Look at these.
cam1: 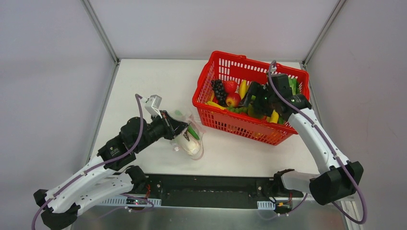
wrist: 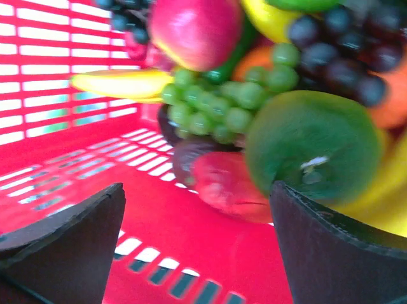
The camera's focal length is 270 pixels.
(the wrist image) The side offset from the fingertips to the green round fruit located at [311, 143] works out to 6.2 centimetres right.
